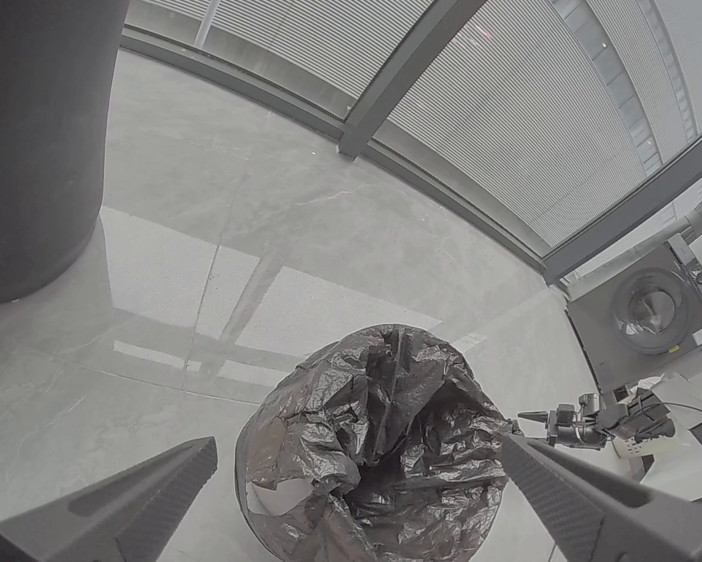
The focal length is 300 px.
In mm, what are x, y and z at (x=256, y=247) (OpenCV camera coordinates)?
(-184, -66, 574)

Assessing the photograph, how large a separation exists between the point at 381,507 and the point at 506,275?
1.251m

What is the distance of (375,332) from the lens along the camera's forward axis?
0.886ft

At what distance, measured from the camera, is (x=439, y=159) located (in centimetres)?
120.0

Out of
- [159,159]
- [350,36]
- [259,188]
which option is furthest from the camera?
[350,36]

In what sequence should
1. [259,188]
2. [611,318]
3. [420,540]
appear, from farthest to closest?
[611,318] → [259,188] → [420,540]

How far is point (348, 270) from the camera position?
689mm

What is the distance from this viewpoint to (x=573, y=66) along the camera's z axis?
0.809m

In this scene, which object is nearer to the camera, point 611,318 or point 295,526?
point 295,526

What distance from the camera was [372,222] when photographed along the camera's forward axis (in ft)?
2.841

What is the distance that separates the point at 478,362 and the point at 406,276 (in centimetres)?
32.0

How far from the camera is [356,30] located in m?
0.804

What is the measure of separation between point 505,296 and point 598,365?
841mm

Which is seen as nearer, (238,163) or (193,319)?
(193,319)

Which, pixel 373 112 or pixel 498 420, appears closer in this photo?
pixel 498 420

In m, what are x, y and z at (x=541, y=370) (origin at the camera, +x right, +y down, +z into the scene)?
(0.734, 0.339, 1.007)

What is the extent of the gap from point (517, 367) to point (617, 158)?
1.177 meters

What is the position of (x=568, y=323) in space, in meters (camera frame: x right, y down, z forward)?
(1.286, 0.244, 1.529)

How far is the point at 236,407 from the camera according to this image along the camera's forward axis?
39.2cm

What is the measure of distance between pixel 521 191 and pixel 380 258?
999 mm

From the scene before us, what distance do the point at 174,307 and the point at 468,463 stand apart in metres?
0.444

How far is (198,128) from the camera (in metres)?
0.667

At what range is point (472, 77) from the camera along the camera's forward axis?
90.2 centimetres
